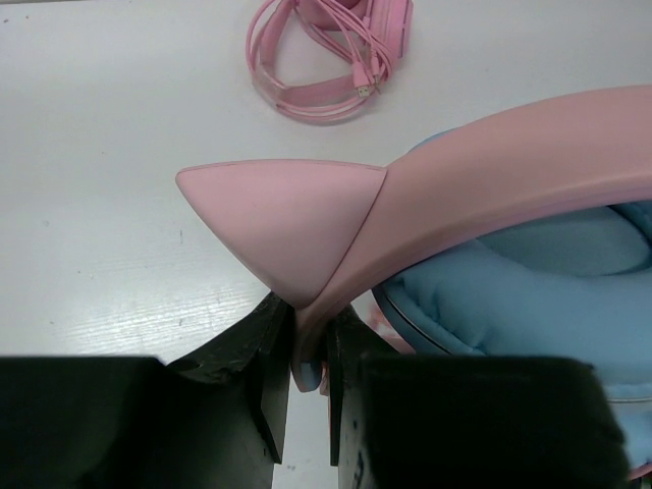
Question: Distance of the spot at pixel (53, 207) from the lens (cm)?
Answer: 46.6 centimeters

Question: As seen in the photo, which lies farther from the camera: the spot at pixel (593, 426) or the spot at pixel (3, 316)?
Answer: The spot at pixel (3, 316)

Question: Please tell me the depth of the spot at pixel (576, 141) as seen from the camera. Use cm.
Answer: 7.1 centimeters

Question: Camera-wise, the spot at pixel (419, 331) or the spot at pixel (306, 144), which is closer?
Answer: The spot at pixel (419, 331)

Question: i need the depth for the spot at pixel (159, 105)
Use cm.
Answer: 50.0 centimeters

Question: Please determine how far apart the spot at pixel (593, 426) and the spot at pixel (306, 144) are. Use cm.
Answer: 51.4 centimeters

